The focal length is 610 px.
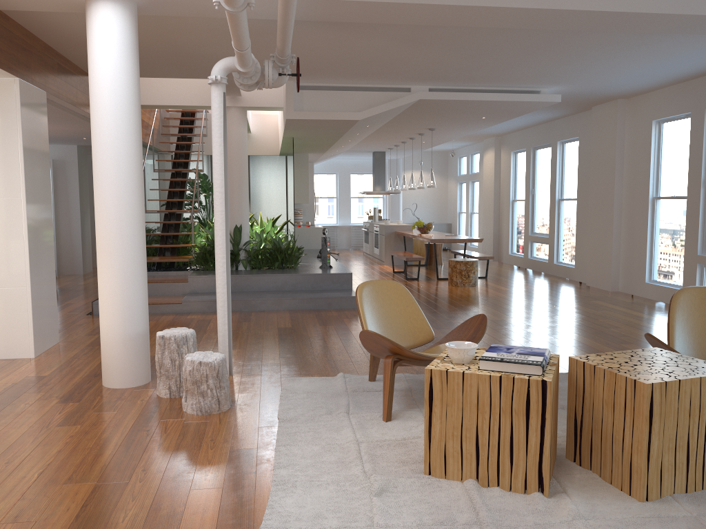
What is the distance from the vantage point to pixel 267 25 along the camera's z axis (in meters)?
4.96

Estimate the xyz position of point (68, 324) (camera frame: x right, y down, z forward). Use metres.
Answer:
(-3.02, 0.64, 6.49)

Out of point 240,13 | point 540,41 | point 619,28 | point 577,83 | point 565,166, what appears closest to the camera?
point 240,13

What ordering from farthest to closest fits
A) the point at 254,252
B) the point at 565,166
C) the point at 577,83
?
the point at 565,166 > the point at 254,252 > the point at 577,83

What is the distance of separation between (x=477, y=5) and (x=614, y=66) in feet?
9.74

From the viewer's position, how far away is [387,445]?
3.18 m

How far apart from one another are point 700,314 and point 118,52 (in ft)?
13.4

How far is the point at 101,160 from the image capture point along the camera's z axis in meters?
4.08

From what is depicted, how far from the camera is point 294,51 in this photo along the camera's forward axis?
578cm

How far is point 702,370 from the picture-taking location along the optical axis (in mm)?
2722

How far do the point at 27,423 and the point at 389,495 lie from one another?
2.24 meters

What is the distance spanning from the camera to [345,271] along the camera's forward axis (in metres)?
8.12

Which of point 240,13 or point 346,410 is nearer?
point 240,13

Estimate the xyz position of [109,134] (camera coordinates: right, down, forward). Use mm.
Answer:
(-1612, -862, 4056)

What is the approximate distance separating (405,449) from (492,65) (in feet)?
15.2

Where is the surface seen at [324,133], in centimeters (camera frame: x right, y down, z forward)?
(-41, -186, 866)

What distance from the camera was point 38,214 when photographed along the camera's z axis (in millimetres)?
5230

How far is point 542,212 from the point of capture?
11.4 meters

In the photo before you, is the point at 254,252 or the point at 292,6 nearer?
the point at 292,6

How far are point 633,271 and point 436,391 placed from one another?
6680mm

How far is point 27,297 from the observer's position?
5030mm

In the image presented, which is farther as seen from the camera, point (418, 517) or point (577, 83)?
point (577, 83)

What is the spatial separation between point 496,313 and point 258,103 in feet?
13.7
